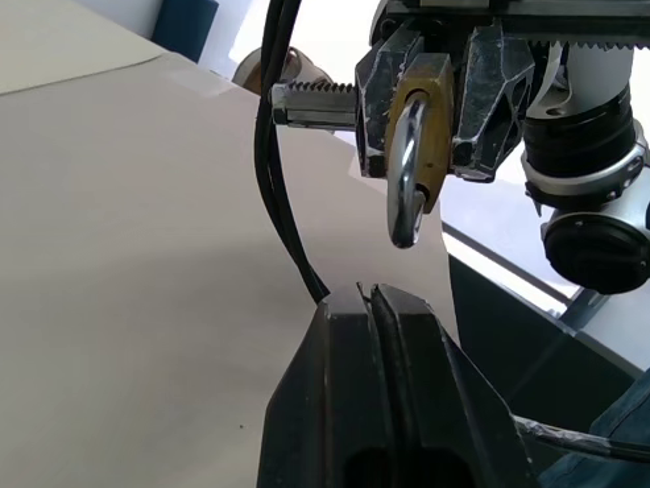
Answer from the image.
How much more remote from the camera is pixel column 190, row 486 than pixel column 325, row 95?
0.026m
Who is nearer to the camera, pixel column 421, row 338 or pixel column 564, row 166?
Pixel column 421, row 338
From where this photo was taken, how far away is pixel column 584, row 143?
0.284m
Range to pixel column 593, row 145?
0.283m
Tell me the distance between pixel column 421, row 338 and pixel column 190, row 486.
0.155m
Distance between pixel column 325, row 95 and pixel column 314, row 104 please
0.004m
